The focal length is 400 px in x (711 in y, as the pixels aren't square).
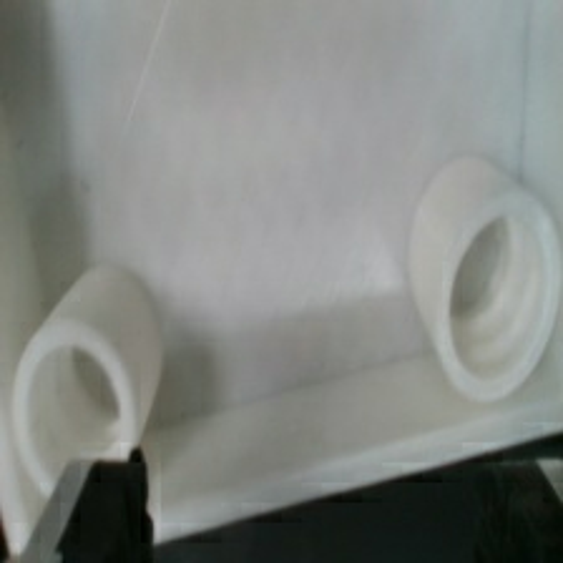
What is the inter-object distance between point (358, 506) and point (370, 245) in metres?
0.058

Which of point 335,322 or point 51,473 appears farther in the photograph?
point 335,322

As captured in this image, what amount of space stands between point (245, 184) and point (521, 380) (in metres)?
0.088

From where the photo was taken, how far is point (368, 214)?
0.129m

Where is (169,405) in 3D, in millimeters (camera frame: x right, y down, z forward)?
(-41, 25, 139)

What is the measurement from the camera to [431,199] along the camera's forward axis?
0.125m

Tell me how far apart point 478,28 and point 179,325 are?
108 mm

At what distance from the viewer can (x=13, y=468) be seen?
114mm

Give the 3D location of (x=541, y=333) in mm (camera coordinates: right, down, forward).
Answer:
(73, 9, 113)

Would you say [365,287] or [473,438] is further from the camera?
[365,287]

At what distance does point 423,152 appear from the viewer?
12.6 centimetres

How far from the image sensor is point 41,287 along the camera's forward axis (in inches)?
5.12

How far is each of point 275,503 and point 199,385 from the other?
0.130ft

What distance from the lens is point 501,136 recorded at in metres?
0.126

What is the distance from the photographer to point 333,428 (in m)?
0.122

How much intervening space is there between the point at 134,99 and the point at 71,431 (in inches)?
2.41

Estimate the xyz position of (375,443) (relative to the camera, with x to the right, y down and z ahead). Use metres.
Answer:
(0.026, 0.027, 0.114)

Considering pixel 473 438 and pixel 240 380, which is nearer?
pixel 473 438

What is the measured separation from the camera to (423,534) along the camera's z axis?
0.155 metres

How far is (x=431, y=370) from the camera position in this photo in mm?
131

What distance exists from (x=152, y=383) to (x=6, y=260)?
0.046m
